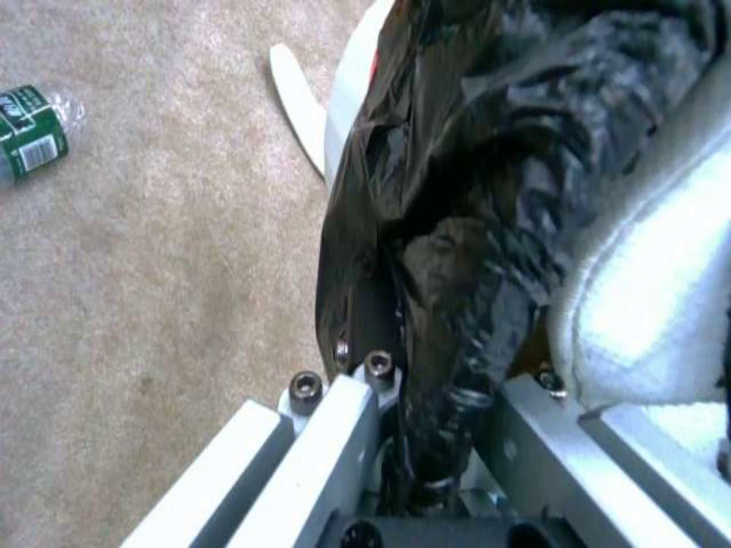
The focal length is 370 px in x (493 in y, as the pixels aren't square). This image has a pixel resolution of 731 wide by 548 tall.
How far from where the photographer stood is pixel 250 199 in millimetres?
569

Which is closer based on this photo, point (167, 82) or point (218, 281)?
point (218, 281)

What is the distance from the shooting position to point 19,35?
0.438 m

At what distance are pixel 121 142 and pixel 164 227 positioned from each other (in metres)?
0.100

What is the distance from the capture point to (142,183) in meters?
0.470

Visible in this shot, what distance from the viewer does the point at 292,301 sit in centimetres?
55.6

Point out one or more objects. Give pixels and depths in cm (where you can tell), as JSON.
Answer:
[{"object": "glossy black bag", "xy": [472, 151]}, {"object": "green-labelled bottle", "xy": [30, 134], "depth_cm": 36.3}]

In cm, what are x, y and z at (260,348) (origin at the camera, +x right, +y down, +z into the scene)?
(-14.1, 7.7, 49.8)

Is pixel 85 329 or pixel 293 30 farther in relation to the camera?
pixel 293 30

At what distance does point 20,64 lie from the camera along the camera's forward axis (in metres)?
0.429

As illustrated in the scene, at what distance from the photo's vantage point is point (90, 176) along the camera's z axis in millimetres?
434

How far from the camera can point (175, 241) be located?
47.2 centimetres

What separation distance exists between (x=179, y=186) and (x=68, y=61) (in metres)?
0.170

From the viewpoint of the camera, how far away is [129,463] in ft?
1.202

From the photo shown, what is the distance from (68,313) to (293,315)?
26.4cm

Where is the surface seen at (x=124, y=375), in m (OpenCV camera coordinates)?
(-0.254, 0.082, 0.388)

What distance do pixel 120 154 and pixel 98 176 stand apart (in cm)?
3.6

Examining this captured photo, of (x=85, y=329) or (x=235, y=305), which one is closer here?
(x=85, y=329)
